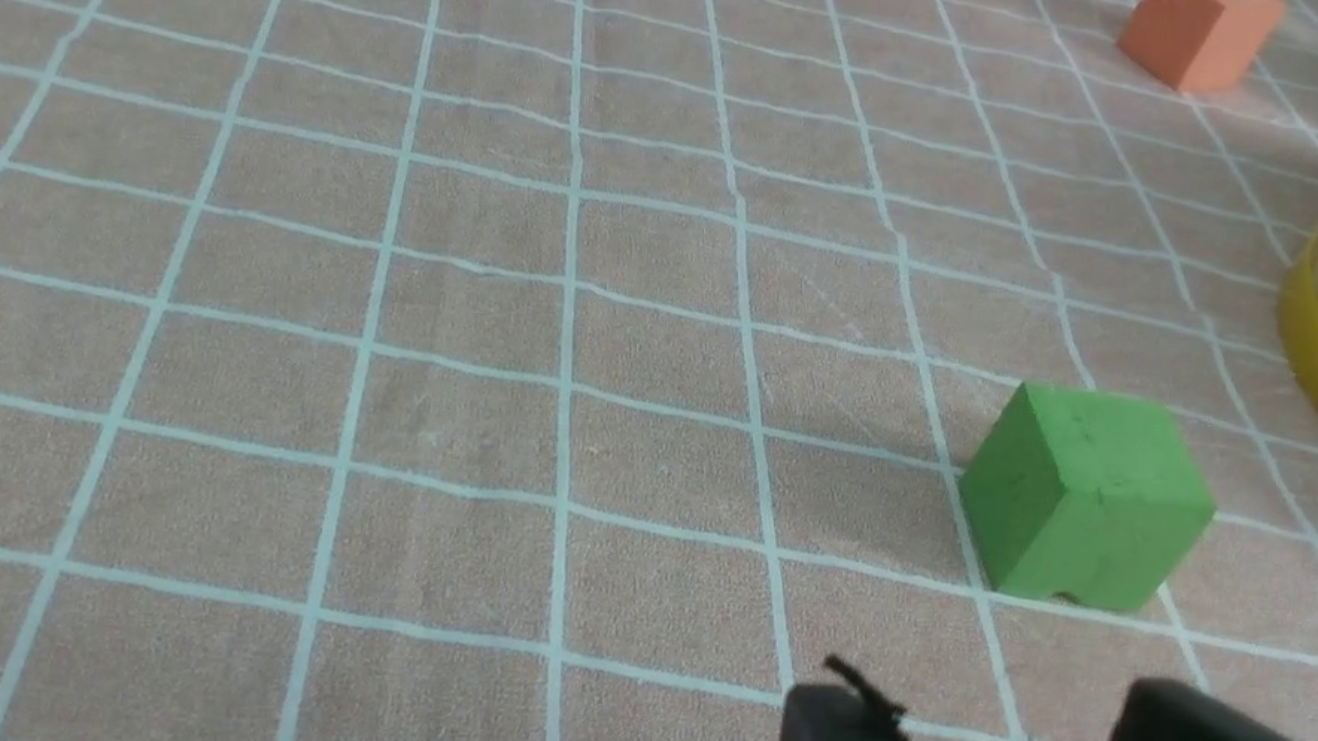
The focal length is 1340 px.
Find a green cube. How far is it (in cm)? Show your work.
Location: (1086, 515)
Edge pixels: (959, 478), (1212, 518)
Apparent size = sqrt((1212 - 959)^2 + (518 - 478)^2) = 256 px
Actual size: about 5.1 cm
Distance = focal length * actual size / apparent size = 1340 * 5.1 / 256 = 26.7 cm
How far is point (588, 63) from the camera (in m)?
0.42
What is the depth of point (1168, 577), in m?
0.29
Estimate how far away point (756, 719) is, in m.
0.25
